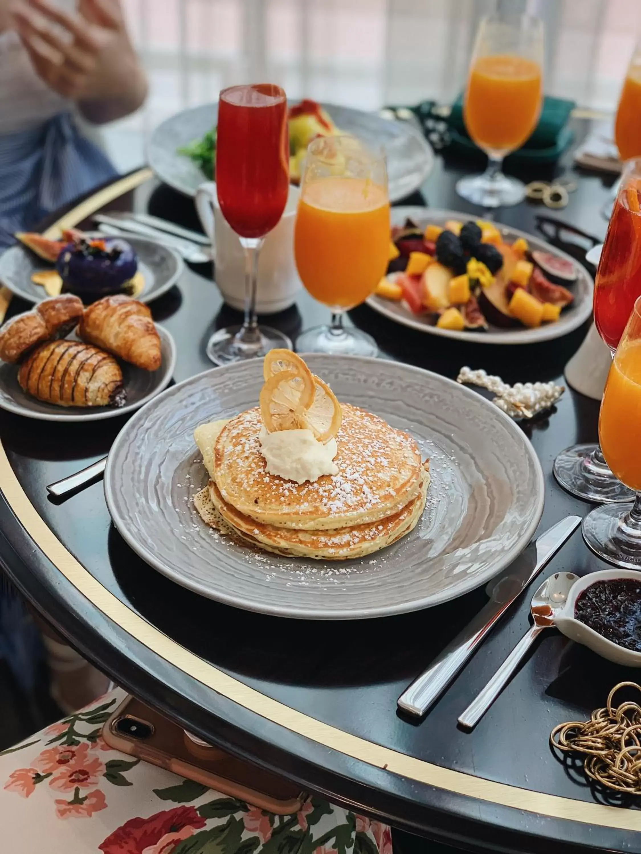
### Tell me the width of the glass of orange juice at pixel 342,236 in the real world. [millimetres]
73 mm

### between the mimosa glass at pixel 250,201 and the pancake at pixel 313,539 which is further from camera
the mimosa glass

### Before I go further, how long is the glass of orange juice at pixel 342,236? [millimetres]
168 mm

